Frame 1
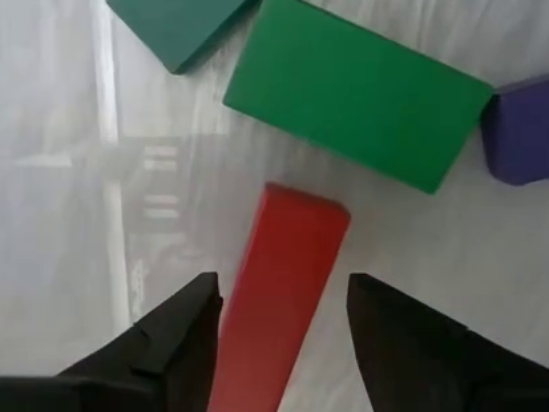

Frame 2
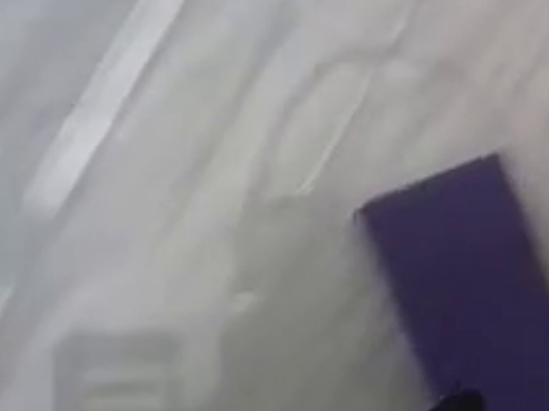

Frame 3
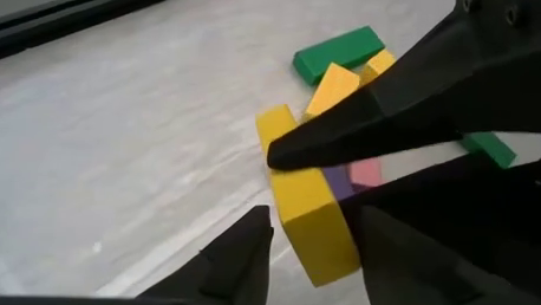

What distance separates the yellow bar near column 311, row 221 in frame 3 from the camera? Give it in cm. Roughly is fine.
10 centimeters

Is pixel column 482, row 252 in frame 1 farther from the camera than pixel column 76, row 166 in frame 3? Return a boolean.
false

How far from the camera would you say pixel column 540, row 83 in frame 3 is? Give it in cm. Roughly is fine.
8 centimeters

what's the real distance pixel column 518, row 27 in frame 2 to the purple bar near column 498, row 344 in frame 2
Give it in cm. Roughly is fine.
6 centimeters

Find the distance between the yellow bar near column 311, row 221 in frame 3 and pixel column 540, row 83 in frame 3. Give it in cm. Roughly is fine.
6 centimeters

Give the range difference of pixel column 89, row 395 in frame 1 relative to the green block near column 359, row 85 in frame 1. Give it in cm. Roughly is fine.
-7 centimeters

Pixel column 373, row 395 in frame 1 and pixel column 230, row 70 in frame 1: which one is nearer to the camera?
pixel column 373, row 395 in frame 1

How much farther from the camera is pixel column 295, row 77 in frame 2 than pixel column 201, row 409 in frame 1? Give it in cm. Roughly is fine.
6 centimeters

